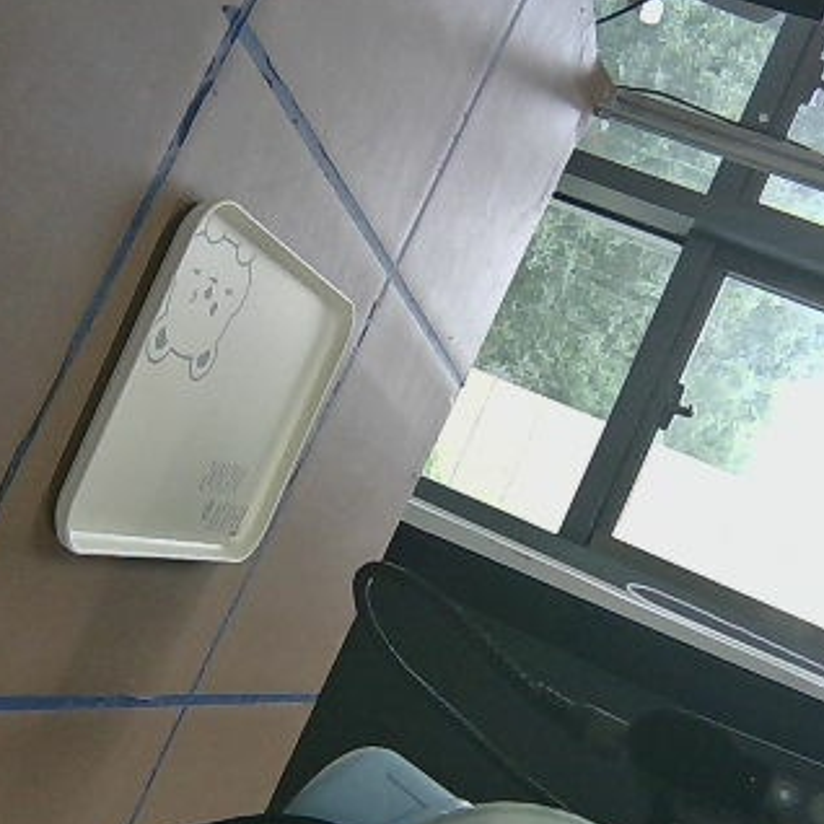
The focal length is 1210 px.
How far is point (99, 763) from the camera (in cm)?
86.7
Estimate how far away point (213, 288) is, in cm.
73.6
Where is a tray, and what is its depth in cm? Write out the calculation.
Pixel: (221, 387)
Endpoints: (145, 554), (281, 246)
Apparent size = √((281 − 145)² + (554 − 246)²) = 337 px
Physical size ≈ 22.1 cm
Distance from the camera = focal length × physical size ÷ apparent size = 1210 × 22.1 ÷ 337 = 79.4 cm
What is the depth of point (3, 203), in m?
0.53
